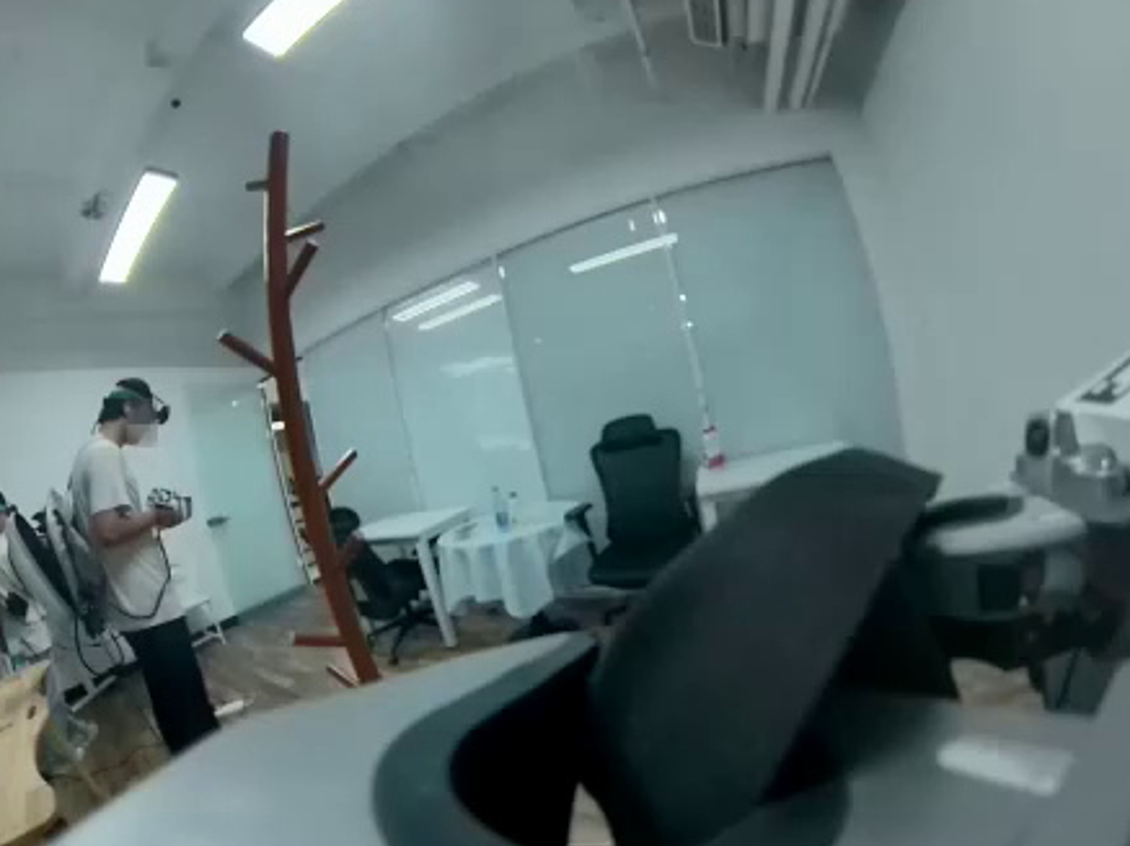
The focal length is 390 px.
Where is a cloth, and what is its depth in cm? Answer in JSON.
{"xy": [523, 565], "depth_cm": 177.9}
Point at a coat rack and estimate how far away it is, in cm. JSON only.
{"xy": [283, 275], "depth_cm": 46.2}
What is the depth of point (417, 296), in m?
2.81
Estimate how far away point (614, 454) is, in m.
2.26
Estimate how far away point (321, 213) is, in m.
2.87
